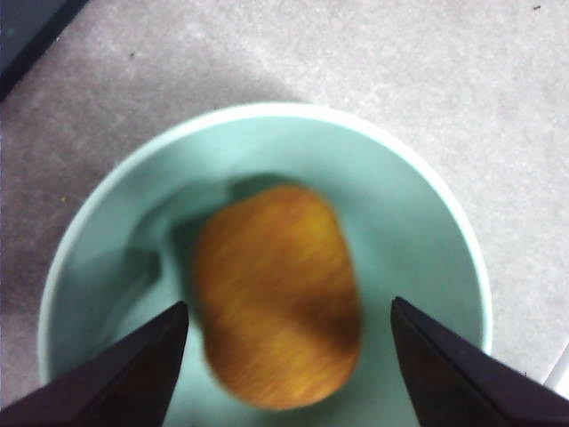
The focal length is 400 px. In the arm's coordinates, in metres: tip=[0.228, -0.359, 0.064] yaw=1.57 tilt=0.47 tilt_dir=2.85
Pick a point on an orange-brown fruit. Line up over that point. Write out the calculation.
Orange-brown fruit: pixel (275, 294)
Where the gripper would land: (294, 311)
Error right in the picture: about -0.006 m
Error up in the picture: about 0.006 m
Picture right, in the arm's axes = (cos(yaw), sin(yaw)) = (cos(1.57), sin(1.57)) = (0.001, 1.000)
Picture up, in the arm's axes = (-sin(yaw), cos(yaw)) = (-1.000, 0.001)
Move = error right * picture right + error up * picture up = -0.006 * (0.001, 1.000) + 0.006 * (-1.000, 0.001) = (-0.006, -0.006) m
Goal = tip + move = (0.228, -0.359) + (-0.006, -0.006) = (0.222, -0.365) m
Distance to move = sqrt((-0.006)^2 + (-0.006)^2) = 0.008 m
Lined up before the move (within 0.02 m)? 0.008 < 0.02, so yes
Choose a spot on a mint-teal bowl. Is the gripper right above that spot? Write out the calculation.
Mint-teal bowl: pixel (427, 204)
Where the gripper would land: (294, 311)
Error right in the picture: about 0.039 m
Error up in the picture: about 0.032 m
Picture right, in the arm's axes = (cos(yaw), sin(yaw)) = (cos(1.57), sin(1.57)) = (0.001, 1.000)
Picture up, in the arm's axes = (-sin(yaw), cos(yaw)) = (-1.000, 0.001)
Move = error right * picture right + error up * picture up = 0.039 * (0.001, 1.000) + 0.032 * (-1.000, 0.001) = (-0.032, 0.039) m
Goal = tip + move = (0.228, -0.359) + (-0.032, 0.039) = (0.196, -0.320) m
Distance to move = sqrt((-0.032)^2 + 0.039^2) = 0.050 m
Lined up (within 0.02 m)? 0.050 >= 0.02, so no
